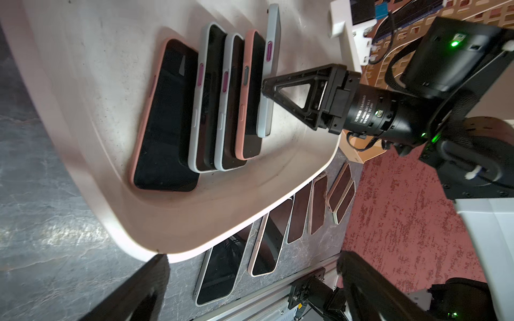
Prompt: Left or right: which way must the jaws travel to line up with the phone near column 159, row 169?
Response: Left, judging by the image.

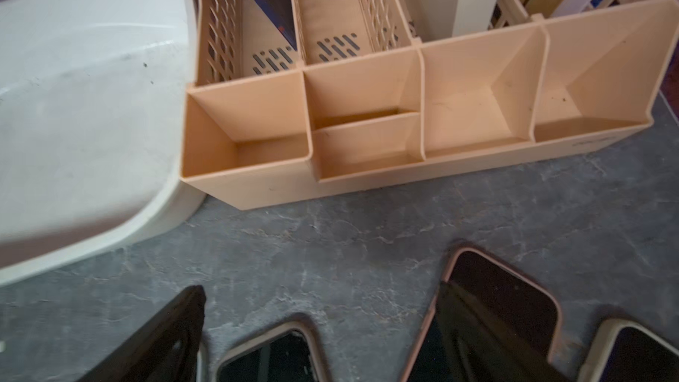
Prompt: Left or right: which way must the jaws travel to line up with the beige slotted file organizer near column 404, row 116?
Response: Right, judging by the image.

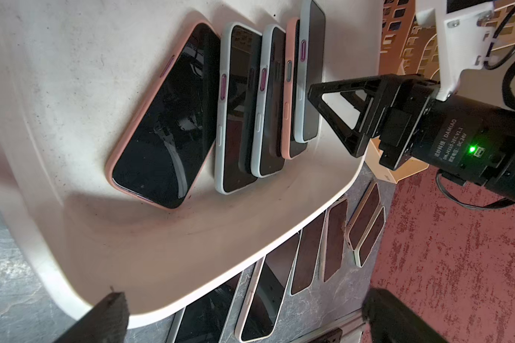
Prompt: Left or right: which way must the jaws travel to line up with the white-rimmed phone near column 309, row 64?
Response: Right, judging by the image.

